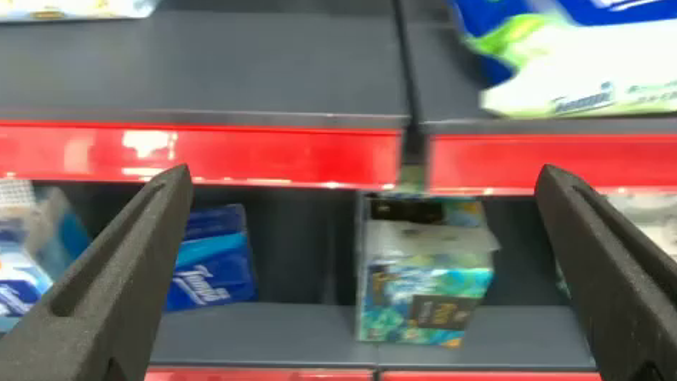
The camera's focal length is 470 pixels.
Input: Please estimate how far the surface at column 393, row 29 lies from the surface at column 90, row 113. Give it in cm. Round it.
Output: 23cm.
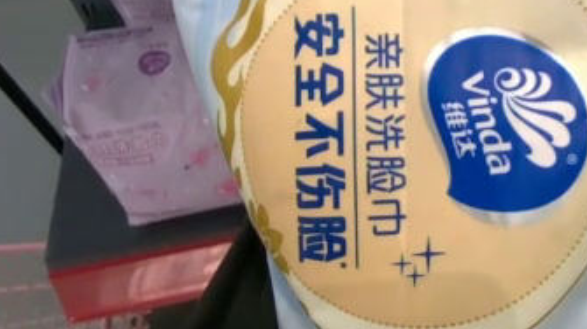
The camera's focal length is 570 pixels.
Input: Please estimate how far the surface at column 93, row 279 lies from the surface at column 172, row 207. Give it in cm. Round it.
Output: 8cm.
